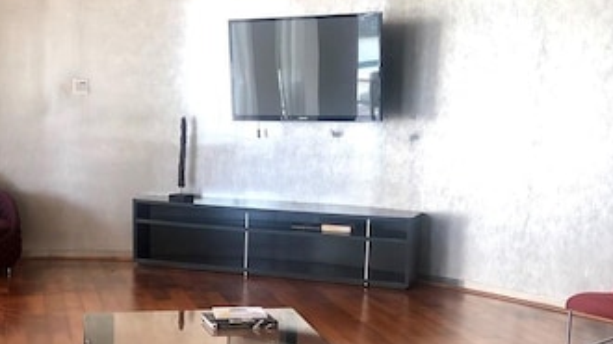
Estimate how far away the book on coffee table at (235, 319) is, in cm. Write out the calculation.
Endpoints: (201, 320), (277, 320)
Real span ~ 35.4 cm
Apparent span = 277 - 201 = 76 px
Focal length ~ 920 px
Depth = focal length * real span / apparent span = 920 * 35.4 / 76 = 428.5 cm
